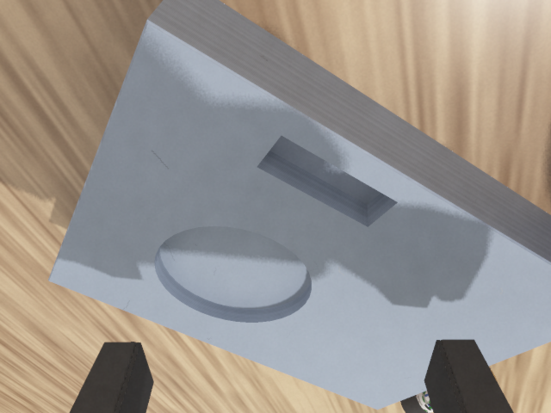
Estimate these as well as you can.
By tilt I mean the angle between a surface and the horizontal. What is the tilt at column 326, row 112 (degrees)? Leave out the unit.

90

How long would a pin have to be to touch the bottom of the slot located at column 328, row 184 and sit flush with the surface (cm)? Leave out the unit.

0.9

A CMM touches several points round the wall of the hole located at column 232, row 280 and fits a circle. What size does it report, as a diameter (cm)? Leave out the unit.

5.3

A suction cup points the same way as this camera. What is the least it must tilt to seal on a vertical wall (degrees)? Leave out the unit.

45

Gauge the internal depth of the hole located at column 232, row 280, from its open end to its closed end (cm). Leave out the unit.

0.6

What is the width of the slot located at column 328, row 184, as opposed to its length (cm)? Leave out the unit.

1.2

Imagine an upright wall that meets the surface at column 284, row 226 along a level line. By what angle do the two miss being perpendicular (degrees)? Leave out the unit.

0

